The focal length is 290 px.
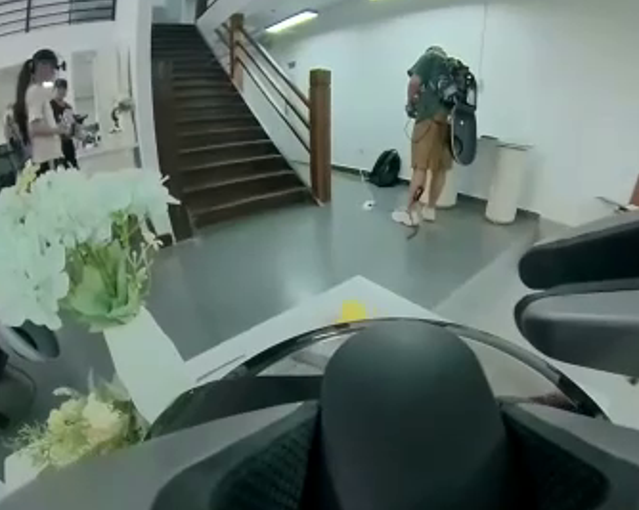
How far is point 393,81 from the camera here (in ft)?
10.321

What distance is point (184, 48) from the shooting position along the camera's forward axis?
155.98 inches

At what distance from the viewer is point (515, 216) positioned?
7.871 ft

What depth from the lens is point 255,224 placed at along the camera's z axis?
2.471m

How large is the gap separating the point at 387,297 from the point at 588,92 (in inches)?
106.09

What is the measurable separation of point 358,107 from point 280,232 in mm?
2409

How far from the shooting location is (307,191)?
2.959 metres

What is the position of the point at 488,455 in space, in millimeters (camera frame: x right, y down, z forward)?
(53, 70, 74)

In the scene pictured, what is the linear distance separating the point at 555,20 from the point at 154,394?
130.95 inches

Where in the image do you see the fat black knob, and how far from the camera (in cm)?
[414, 440], 8.2 cm

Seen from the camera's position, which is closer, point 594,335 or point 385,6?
point 594,335

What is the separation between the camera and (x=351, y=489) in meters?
0.077

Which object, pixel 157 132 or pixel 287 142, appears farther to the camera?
pixel 287 142

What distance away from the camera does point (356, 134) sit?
152.38 inches

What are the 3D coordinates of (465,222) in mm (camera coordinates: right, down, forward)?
(1277, -301, 2330)

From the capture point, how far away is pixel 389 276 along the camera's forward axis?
1655 mm

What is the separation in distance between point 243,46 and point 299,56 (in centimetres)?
115.0

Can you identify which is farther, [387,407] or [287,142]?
[287,142]
